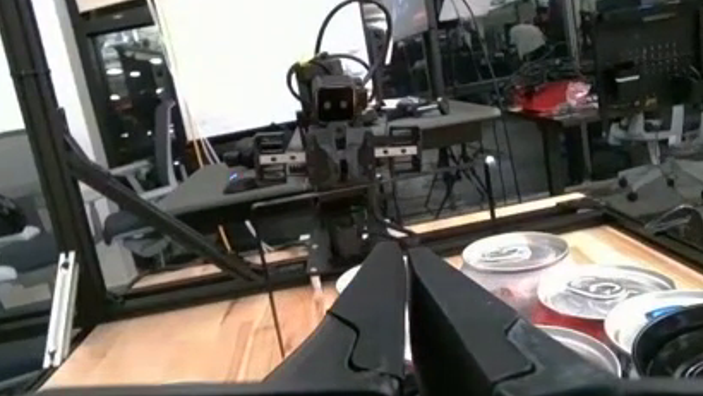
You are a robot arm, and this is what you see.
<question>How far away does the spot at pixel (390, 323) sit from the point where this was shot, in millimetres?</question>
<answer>around 73 mm</answer>
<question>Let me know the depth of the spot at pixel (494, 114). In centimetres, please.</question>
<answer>around 117.3 cm</answer>
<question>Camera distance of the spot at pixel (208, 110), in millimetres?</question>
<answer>around 3386 mm</answer>
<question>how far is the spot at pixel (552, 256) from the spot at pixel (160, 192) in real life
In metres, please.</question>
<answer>around 2.903 m</answer>
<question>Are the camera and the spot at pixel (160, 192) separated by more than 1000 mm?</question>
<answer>yes</answer>
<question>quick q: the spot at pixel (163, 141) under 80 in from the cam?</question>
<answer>no</answer>
